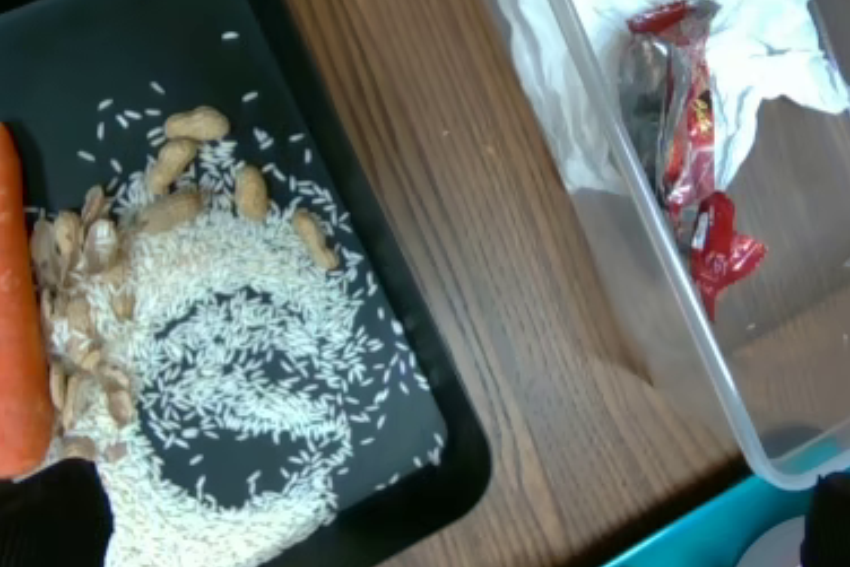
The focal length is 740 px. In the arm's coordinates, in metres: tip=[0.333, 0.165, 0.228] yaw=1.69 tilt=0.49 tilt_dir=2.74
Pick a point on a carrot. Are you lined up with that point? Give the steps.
Carrot: at (1, 310)
Spot straight below the gripper: (321, 297)
Error right in the image ≈ -0.120 m
Error up in the image ≈ -0.001 m
Image right, in the arm's axes = (cos(yaw), sin(yaw)) = (cos(1.69), sin(1.69)) = (-0.119, 0.993)
Image up, in the arm's axes = (-sin(yaw), cos(yaw)) = (-0.993, -0.119)
Move = error right × image right + error up × image up = -0.120 × (-0.119, 0.993) + (-0.001) × (-0.993, -0.119) = (0.015, -0.119) m
New position = tip + move = (0.333, 0.165) + (0.015, -0.119) = (0.348, 0.046) m
Length of the move = √(0.015² + (-0.119)²) = 0.120 m
Lined up (within 0.02 m)? 0.120 ≥ 0.02, so no
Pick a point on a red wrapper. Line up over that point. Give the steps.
Red wrapper: at (688, 129)
Spot straight below the gripper: (321, 297)
Error right in the image ≈ 0.147 m
Error up in the image ≈ 0.073 m
Image right, in the arm's axes = (cos(yaw), sin(yaw)) = (cos(1.69), sin(1.69)) = (-0.119, 0.993)
Image up, in the arm's axes = (-sin(yaw), cos(yaw)) = (-0.993, -0.119)
Move = error right × image right + error up × image up = 0.147 × (-0.119, 0.993) + 0.073 × (-0.993, -0.119) = (-0.090, 0.137) m
New position = tip + move = (0.333, 0.165) + (-0.090, 0.137) = (0.243, 0.302) m
Length of the move = √((-0.090)² + 0.137²) = 0.164 m
Lined up already (within 0.02 m)? 0.164 ≥ 0.02, so no
